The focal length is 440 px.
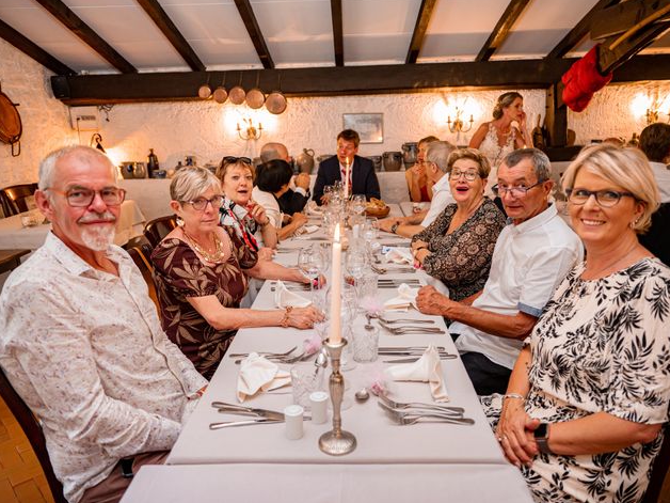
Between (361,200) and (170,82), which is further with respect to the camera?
(170,82)

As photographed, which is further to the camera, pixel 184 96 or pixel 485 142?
pixel 184 96

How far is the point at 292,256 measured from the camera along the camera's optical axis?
9.78ft

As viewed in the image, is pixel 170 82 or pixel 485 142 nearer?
pixel 485 142

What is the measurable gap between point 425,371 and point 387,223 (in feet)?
8.62

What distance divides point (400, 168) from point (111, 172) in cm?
674

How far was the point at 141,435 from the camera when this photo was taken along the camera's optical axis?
1331 mm

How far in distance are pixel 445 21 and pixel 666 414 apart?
6630 mm

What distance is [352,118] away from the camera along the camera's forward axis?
8.33m

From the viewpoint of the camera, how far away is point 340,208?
3419 mm

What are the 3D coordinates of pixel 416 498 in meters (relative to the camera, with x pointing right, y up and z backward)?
(0.17, -0.51, -0.92)

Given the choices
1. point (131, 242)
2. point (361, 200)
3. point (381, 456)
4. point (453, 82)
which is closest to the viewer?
point (381, 456)

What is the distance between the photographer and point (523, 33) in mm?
6911

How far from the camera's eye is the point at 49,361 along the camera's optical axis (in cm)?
120

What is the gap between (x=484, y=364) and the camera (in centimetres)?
199

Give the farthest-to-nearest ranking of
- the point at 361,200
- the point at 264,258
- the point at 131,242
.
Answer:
1. the point at 131,242
2. the point at 361,200
3. the point at 264,258

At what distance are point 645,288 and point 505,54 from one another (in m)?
7.66

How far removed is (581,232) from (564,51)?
733cm

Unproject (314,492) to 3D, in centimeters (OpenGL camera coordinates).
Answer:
(-4, -51, -93)

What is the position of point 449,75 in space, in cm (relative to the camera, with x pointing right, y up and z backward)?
(193, 296, -747)

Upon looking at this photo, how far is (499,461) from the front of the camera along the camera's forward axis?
104cm

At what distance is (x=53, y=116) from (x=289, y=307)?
27.2 feet

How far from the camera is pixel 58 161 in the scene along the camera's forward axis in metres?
1.36
